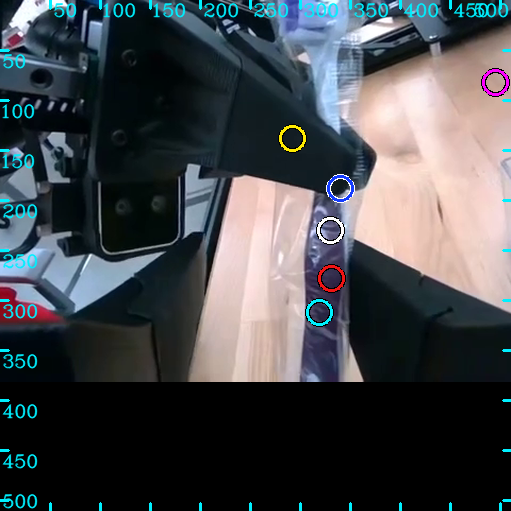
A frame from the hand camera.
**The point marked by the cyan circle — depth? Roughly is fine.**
4 inches.

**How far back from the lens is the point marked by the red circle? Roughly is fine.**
4 inches.

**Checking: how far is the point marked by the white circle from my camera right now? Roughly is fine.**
4 inches.

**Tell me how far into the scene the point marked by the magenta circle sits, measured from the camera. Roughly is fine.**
15 inches.

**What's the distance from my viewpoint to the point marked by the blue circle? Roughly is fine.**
4 inches.

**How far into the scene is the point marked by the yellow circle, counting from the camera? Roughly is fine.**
4 inches.

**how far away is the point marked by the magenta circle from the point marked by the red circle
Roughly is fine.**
16 inches.

